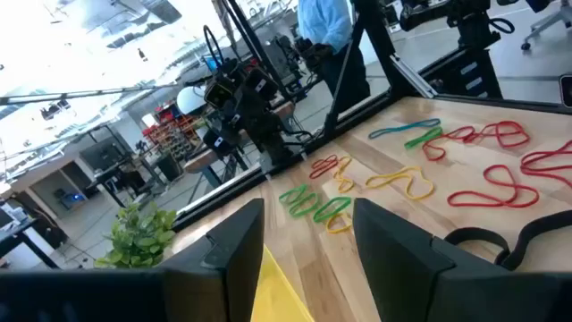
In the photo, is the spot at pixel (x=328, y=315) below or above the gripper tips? below
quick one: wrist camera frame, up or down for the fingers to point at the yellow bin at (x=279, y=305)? down
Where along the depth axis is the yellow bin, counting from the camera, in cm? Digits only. 35.0
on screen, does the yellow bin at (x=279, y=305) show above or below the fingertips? below
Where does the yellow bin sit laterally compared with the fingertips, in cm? 2.2 to the left
